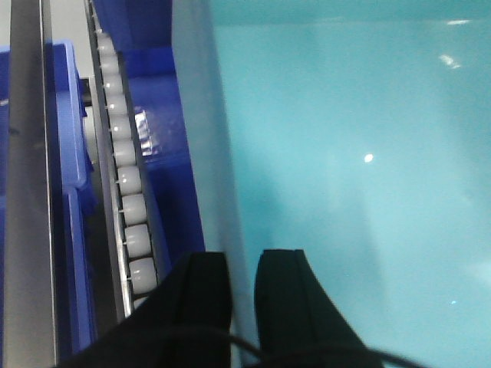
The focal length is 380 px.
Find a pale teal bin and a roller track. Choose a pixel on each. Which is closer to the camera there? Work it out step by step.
Pale teal bin: at (345, 192), depth ≈ 21.6 cm
Roller track: at (126, 199), depth ≈ 42.0 cm
Comparison: 21.6 < 42.0
Closer: pale teal bin
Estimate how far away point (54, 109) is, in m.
0.432
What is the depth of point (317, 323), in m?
0.076
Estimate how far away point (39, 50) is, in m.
0.447
